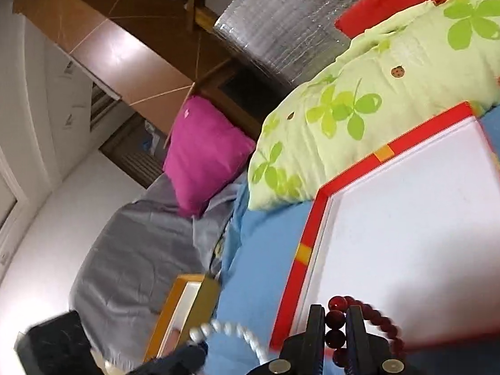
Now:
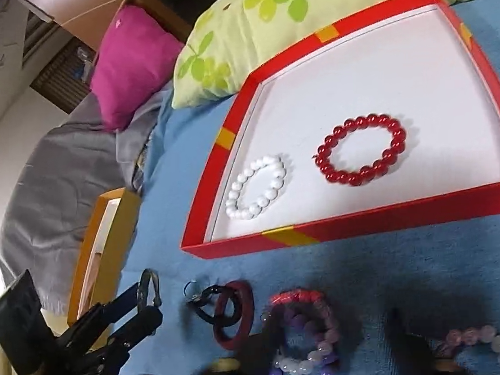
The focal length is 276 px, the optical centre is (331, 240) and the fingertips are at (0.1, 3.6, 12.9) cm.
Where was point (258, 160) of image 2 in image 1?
[334, 273]
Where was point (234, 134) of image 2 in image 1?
[310, 248]
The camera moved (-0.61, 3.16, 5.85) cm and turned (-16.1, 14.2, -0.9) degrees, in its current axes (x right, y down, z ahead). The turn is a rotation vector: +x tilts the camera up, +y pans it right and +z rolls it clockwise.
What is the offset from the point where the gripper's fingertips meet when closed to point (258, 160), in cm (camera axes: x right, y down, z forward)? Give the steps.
Match in image 1: (334, 273)
Lens distortion: too large to triangulate
Depth by eye ≈ 23.9 cm
Right of the camera ≈ -6.7 cm
Down from the camera ≈ -7.3 cm
From the fingertips = (right, down, depth) − fingertips = (-6.7, -7.3, 23.9) − (0.1, 3.6, 12.9) = (-6.8, -10.9, 11.0) cm
Is that point where the fingertips would close? no
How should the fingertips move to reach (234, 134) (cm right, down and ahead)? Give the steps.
Match in image 1: (310, 248)
Lens distortion: too large to triangulate
Depth by eye ≈ 29.6 cm
Right of the camera ≈ -11.6 cm
Down from the camera ≈ -12.5 cm
From the fingertips = (right, down, depth) − fingertips = (-11.6, -12.5, 29.6) − (0.1, 3.6, 12.9) = (-11.7, -16.1, 16.7) cm
Is that point where the fingertips would close? no
